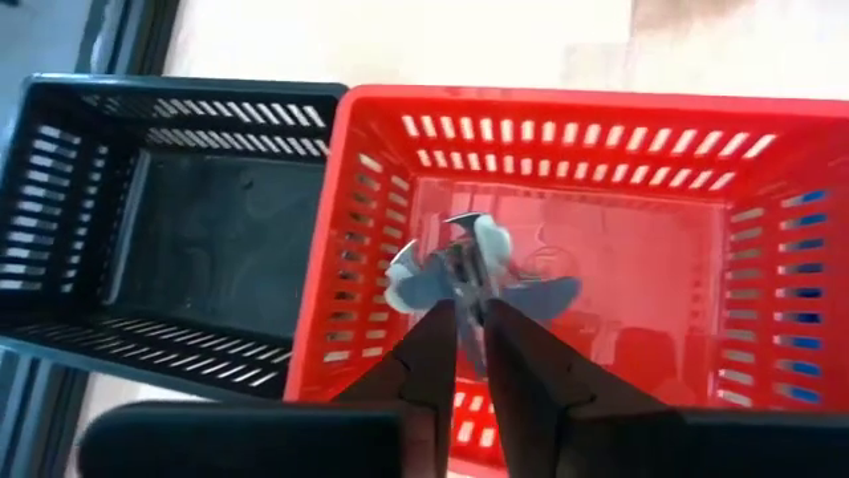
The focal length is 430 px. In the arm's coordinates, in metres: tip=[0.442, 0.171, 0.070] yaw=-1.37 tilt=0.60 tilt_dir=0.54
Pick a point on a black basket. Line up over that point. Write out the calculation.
Black basket: at (163, 167)
Going straight down, the gripper lands at: (492, 325)
Offset right in the picture: about -0.168 m
Offset up in the picture: about 0.083 m
Picture right, in the arm's axes = (cos(yaw), sin(yaw)) = (cos(-1.37), sin(-1.37)) = (0.199, -0.980)
Picture up, in the arm's axes = (-sin(yaw), cos(yaw)) = (0.980, 0.199)
Move = offset right * picture right + offset up * picture up = -0.168 * (0.199, -0.980) + 0.083 * (0.980, 0.199) = (0.048, 0.181) m
Target = tip + move = (0.442, 0.171) + (0.048, 0.181) = (0.490, 0.352) m
Length of the move = sqrt(0.048^2 + 0.181^2) = 0.187 m
Lined up before moving (within 0.02 m)? 0.187 >= 0.02, so no
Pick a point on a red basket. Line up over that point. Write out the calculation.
Red basket: at (665, 197)
Going straight down, the gripper lands at: (492, 325)
Offset right in the picture: about 0.070 m
Offset up in the picture: about 0.049 m
Picture right, in the arm's axes = (cos(yaw), sin(yaw)) = (cos(-1.37), sin(-1.37)) = (0.199, -0.980)
Picture up, in the arm's axes = (-sin(yaw), cos(yaw)) = (0.980, 0.199)
Move = offset right * picture right + offset up * picture up = 0.070 * (0.199, -0.980) + 0.049 * (0.980, 0.199) = (0.062, -0.059) m
Target = tip + move = (0.442, 0.171) + (0.062, -0.059) = (0.504, 0.112) m
Length of the move = sqrt(0.062^2 + (-0.059)^2) = 0.086 m
Lined up before moving (within 0.02 m)? 0.086 >= 0.02, so no
